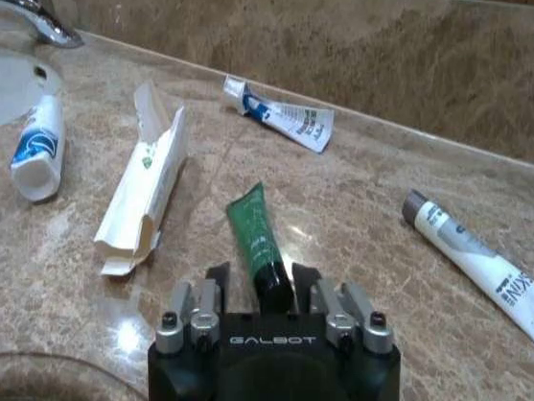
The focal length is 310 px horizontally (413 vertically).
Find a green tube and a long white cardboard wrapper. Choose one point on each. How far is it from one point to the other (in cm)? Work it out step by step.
Green tube: pixel (246, 211), depth ≈ 25.2 cm
Long white cardboard wrapper: pixel (127, 235), depth ≈ 23.7 cm
Difference across the image ≈ 9.2 cm
Depth difference = 25.2 − 23.7 = 1.5 cm
Straight-line distance = √(difference across the image² + depth difference²) = √(9.2² + 1.5²) = 9.3 cm
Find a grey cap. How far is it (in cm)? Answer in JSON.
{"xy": [414, 200], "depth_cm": 26.9}
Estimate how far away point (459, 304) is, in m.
0.221
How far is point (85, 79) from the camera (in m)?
0.498
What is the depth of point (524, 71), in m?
0.318
